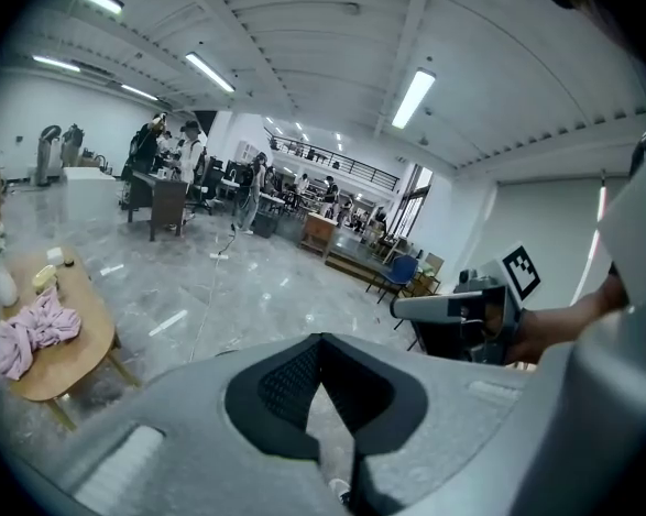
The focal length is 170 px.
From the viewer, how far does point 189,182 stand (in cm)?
178.9

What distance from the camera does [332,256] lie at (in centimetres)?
339.5

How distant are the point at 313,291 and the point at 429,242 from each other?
285.0cm

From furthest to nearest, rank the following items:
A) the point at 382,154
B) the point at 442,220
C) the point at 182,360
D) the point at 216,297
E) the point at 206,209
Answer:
the point at 382,154, the point at 206,209, the point at 442,220, the point at 216,297, the point at 182,360

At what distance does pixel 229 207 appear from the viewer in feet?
13.015

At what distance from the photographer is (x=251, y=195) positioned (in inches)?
110.82

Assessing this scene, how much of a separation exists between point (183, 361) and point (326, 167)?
511.5 centimetres

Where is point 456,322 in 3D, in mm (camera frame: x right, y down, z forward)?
(148, 73, 150)

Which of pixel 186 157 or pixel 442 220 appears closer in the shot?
pixel 186 157

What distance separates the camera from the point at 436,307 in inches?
6.25

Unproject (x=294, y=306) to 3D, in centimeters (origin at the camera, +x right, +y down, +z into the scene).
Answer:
(-29.6, 50.4, 168.1)

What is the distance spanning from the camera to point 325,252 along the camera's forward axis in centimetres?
350.4

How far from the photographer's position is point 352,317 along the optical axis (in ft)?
6.167

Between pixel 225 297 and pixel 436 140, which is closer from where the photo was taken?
pixel 225 297

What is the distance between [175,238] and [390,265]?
412.8 cm

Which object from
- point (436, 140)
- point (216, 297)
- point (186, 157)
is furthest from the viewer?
point (436, 140)

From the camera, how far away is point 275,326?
4.398 ft

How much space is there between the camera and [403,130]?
2.328 meters

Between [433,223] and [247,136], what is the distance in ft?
18.146

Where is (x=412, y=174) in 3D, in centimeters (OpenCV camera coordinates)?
(268.3, -250.7, 432.2)

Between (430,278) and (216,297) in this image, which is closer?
(216,297)

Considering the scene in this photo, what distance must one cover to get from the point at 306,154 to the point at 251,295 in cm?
455.4

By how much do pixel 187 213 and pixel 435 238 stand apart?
16.828 ft
